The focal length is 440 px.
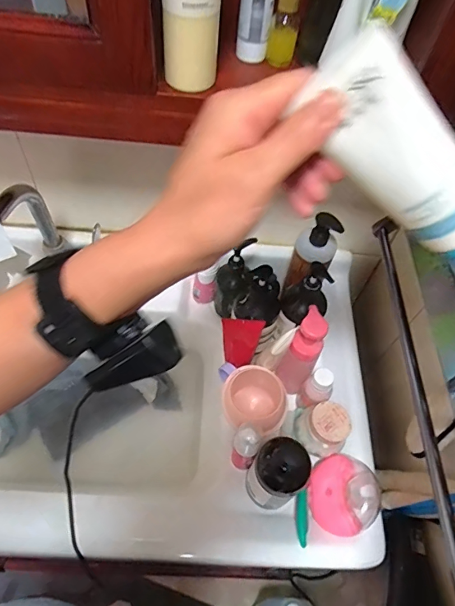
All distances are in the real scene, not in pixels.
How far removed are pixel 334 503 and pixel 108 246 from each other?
0.50 metres

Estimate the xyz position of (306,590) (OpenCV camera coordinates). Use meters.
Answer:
(0.199, 0.726, 1.115)

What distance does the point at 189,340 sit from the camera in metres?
0.81

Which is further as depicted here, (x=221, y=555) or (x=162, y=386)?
(x=162, y=386)

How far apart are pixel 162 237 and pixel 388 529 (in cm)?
58.3

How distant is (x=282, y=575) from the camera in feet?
3.53

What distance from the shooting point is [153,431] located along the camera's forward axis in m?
0.79

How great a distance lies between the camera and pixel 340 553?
0.57m

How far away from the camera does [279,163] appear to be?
0.733ft

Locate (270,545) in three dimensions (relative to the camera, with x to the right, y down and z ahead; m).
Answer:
(0.057, 0.322, 0.586)

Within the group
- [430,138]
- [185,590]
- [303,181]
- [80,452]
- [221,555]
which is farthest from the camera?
[185,590]

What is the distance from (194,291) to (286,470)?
1.161 feet

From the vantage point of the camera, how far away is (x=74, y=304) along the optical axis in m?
0.26

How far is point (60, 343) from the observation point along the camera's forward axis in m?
0.27

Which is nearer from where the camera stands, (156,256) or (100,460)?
(156,256)

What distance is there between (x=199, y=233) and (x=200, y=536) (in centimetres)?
50.3

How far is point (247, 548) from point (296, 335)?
0.955 feet

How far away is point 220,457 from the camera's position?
678mm

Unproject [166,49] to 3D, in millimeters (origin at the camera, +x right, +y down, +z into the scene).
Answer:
(-58, -241, 419)

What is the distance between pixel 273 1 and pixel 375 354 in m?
0.58

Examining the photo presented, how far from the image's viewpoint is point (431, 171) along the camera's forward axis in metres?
0.23

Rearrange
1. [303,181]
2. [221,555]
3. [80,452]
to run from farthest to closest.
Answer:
1. [80,452]
2. [221,555]
3. [303,181]

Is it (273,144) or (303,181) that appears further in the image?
(303,181)
